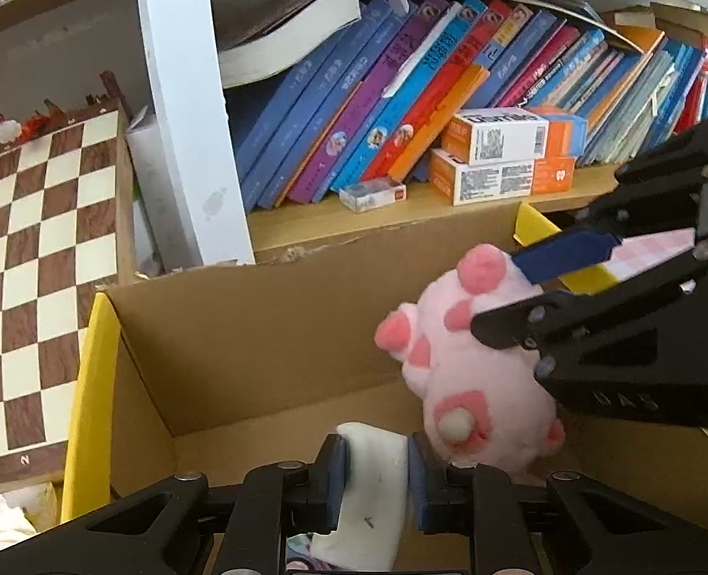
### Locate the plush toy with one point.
[466, 376]

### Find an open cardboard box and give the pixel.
[266, 332]

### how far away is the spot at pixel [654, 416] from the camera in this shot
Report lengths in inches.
I'd say 3.6 inches.

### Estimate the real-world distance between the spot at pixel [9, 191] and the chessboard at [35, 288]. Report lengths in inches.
4.1 inches or so.

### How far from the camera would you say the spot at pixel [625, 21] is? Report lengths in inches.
Somewhere near 19.1 inches.

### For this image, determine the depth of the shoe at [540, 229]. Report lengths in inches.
I'd need a view that shows the shoe, and this one doesn't.

